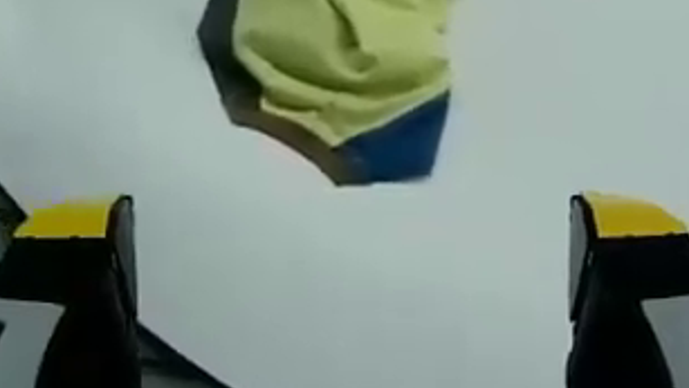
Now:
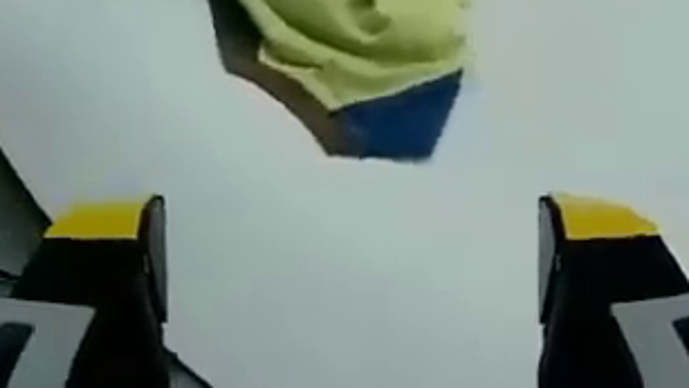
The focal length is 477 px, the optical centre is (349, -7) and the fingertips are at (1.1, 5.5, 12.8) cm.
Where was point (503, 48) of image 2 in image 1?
[485, 64]
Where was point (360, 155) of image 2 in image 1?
[365, 182]
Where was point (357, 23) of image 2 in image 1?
[347, 64]
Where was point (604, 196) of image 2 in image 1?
[632, 194]
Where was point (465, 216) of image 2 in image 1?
[471, 223]
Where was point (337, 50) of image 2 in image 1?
[332, 91]
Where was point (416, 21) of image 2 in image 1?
[399, 53]
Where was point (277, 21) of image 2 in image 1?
[273, 72]
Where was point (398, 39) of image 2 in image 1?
[385, 72]
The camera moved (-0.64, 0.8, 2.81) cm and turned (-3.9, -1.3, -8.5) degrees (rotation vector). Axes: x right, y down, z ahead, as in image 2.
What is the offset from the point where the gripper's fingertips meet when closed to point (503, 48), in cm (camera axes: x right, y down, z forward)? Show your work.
Match in image 1: (485, 64)
Lens distortion: too large to triangulate
Depth by eye ≈ 36.3 cm
Right of the camera ≈ 12.3 cm
Down from the camera ≈ 4.3 cm
From the fingertips = (right, down, depth) - fingertips = (12.3, 4.3, 36.3) - (1.1, 5.5, 12.8) = (11.2, -1.2, 23.5) cm
Would closing now pinch that exact spot? no
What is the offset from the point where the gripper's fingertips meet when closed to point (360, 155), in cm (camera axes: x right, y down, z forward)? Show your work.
Match in image 1: (365, 182)
Lens distortion: small
Corrected for the turn = (365, 182) rotated by (3.9, 1.3, 8.5) degrees = (350, 147)
Disparity in x = 350 - 360 = -10 px
Pixels from centre = 350 - 349 = 1 px
Depth = (focal length * move right - pixels from centre * move ahead) / disparity = (477 * (-0.64) - 1 * 2.81) / (-10) = (-305.28 - 2.81) / (-10) = -308.09 / (-10) = 30.8 cm
Right of the camera ≈ 0.8 cm
Down from the camera ≈ 10.9 cm
From the fingertips = (right, down, depth) - fingertips = (0.8, 10.9, 30.8) - (1.1, 5.5, 12.8) = (-0.3, 5.4, 18.0) cm
Would closing now pinch that exact spot? no
